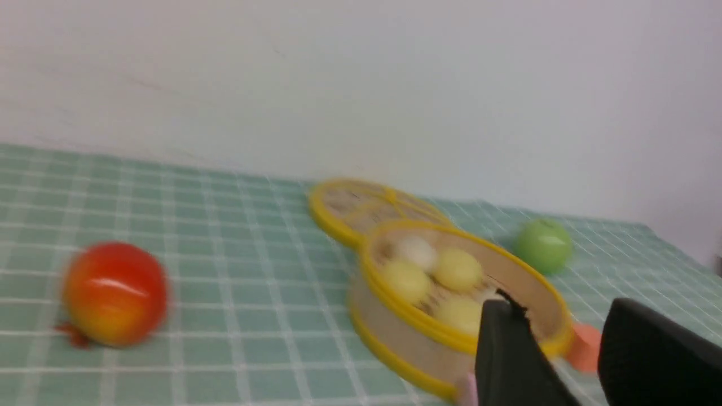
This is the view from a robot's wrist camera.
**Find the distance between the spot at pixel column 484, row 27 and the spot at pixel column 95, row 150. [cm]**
59.0

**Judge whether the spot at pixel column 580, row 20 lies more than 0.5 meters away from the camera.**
yes

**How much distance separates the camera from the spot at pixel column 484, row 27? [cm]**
78.6

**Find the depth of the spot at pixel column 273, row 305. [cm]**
49.8

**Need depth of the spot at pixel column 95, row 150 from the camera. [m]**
0.685

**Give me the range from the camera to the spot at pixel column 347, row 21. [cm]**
71.3

